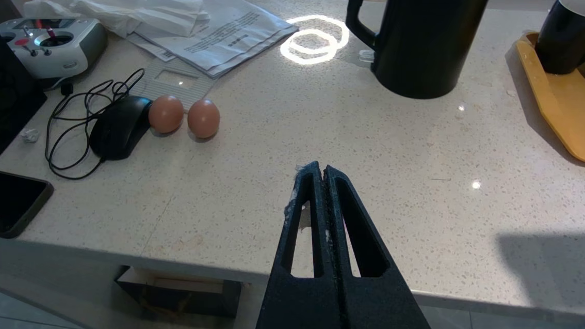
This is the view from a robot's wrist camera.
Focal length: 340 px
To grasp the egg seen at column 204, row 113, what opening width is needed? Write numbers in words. Forty-two millimetres
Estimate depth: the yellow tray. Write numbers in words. Four hundred ninety-three millimetres
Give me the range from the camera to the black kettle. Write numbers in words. Four hundred fifty-nine millimetres
